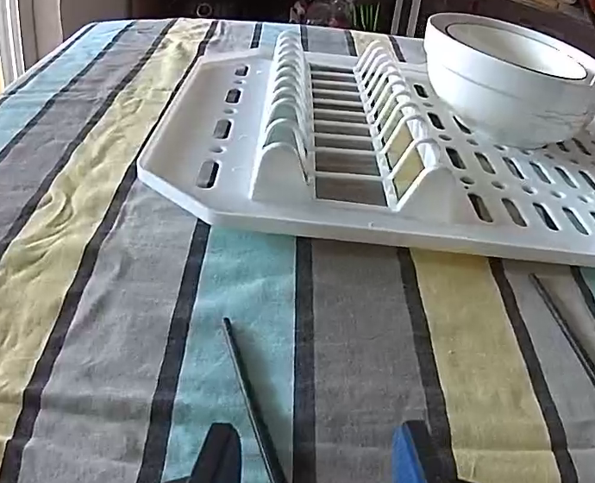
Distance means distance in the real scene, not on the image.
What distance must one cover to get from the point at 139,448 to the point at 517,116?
0.318m

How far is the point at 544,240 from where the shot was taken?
27.6 centimetres

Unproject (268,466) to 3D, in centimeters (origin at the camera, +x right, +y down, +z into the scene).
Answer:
(-1.0, 7.5, 16.7)

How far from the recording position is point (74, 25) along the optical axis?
3.629ft

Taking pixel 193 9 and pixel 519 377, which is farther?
pixel 193 9

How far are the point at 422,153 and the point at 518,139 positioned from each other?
123 mm

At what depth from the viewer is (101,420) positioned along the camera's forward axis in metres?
0.174

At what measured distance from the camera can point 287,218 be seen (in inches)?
10.16

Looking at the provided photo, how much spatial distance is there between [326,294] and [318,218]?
0.135 ft

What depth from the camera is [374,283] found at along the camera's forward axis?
0.248m

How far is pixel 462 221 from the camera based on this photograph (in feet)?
0.935

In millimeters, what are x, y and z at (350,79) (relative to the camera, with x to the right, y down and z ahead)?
(46, -144, 454)

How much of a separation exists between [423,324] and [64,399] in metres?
0.154

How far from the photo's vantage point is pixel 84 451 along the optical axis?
0.534 ft

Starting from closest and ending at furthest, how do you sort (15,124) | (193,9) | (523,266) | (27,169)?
1. (523,266)
2. (27,169)
3. (15,124)
4. (193,9)

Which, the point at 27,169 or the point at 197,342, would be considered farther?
the point at 27,169

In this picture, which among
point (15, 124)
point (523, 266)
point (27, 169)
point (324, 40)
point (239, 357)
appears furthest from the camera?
point (324, 40)

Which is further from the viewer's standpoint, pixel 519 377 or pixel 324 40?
pixel 324 40

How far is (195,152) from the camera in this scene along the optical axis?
0.313 m

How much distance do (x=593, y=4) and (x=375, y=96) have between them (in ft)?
4.588

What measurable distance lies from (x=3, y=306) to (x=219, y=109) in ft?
0.710

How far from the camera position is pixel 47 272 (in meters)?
0.233

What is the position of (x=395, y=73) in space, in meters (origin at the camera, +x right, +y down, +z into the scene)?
(0.077, -0.136, 0.408)
